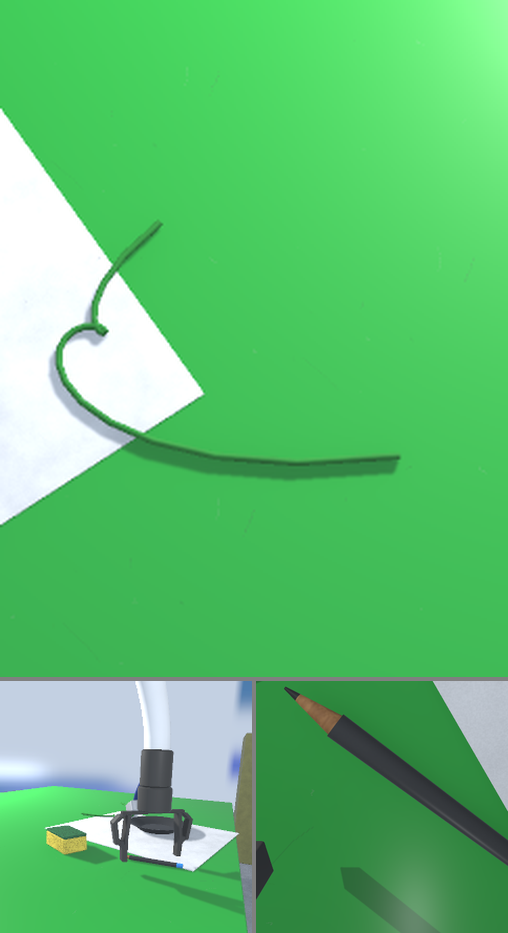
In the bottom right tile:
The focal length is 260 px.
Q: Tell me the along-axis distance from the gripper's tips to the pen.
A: about 10 millimetres
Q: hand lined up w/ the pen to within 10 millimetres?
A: no
